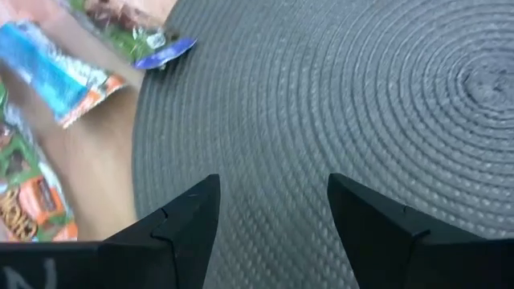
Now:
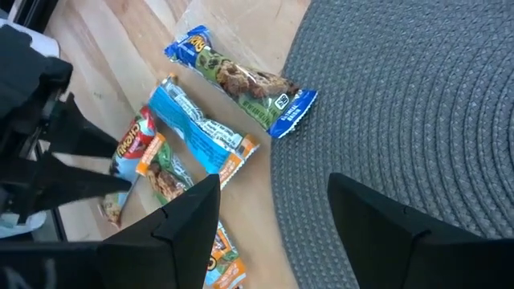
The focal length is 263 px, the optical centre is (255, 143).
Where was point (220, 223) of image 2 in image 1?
[58, 181]
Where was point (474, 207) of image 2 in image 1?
[325, 148]
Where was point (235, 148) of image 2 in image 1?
[94, 87]
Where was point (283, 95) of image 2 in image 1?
[159, 36]
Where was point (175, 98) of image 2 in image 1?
[29, 31]
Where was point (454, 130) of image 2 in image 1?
[314, 80]
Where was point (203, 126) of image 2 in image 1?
[58, 60]
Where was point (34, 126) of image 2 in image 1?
out of view
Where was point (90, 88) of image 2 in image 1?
out of view
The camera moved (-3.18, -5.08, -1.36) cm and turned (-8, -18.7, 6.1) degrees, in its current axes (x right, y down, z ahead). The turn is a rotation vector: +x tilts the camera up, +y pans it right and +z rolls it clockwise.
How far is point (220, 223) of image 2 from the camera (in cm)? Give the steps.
Match in image 1: (58, 181)
Lens distortion: small
Without the rotation = (58, 181) rotated by (8, 18.7, -6.1) degrees = (173, 154)
Disparity in y = 154 - 223 = -69 px
Pixels from centre = 154 - 143 = 11 px
Depth = (focal length * move down - pixels from centre * move ahead) / disparity = (263 * (-5.08) - 11 * (-1.36)) / (-69) = (-1336.04 - (-14.96)) / (-69) = -1321.08 / (-69) = 19.1 cm
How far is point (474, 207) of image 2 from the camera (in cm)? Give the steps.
Match in image 1: (325, 148)
Lens distortion: small
Without the rotation = (325, 148) rotated by (8, 18.7, -6.1) degrees = (429, 95)
Disparity in y = 95 - 207 = -112 px
Pixels from centre = 95 - 143 = -48 px
Depth = (focal length * move down - pixels from centre * move ahead) / disparity = (263 * (-5.08) - (-48) * (-1.36)) / (-112) = (-1336.04 - 65.28) / (-112) = -1401.32 / (-112) = 12.5 cm
